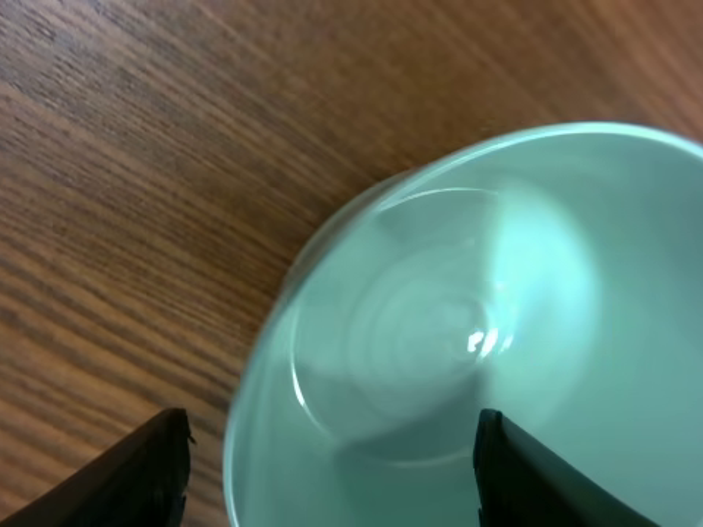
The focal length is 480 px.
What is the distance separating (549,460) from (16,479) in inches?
5.09

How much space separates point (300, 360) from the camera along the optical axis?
0.416 feet

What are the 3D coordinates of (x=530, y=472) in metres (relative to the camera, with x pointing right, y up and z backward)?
(0.026, -0.030, -0.070)

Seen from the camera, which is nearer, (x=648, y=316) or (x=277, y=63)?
(x=277, y=63)

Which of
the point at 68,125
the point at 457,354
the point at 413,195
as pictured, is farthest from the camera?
the point at 457,354

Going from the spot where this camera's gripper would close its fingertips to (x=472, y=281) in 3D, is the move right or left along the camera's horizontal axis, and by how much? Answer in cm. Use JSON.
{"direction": "right", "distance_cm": 3.7}

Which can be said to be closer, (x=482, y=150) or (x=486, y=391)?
(x=482, y=150)

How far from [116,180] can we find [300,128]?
0.141 feet

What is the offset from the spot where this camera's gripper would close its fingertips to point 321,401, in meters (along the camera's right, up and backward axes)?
(-0.004, -0.005, -0.037)

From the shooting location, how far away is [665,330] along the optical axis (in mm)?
122

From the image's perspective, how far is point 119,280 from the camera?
11.0 cm

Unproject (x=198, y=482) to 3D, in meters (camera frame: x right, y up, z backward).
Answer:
(-0.044, -0.062, -0.133)

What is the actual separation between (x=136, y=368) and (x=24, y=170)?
0.053 m

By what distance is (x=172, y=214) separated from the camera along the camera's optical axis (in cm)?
10.9

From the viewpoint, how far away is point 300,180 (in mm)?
113

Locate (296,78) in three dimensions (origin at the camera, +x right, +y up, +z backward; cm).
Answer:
(-1.2, 4.1, -10.6)

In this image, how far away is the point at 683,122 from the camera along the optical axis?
0.133 m

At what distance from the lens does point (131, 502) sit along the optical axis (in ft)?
0.227

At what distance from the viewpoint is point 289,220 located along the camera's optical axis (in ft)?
0.379

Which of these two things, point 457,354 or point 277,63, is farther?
point 457,354

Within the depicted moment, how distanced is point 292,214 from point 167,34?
4.7 cm

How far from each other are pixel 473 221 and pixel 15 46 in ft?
0.360

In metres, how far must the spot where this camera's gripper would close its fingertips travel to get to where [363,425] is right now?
0.045

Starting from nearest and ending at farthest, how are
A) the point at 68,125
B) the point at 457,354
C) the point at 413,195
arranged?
the point at 68,125 → the point at 413,195 → the point at 457,354

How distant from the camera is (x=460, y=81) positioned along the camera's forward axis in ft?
0.377

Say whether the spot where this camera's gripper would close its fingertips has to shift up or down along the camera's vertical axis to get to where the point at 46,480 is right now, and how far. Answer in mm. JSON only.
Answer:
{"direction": "down", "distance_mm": 24}
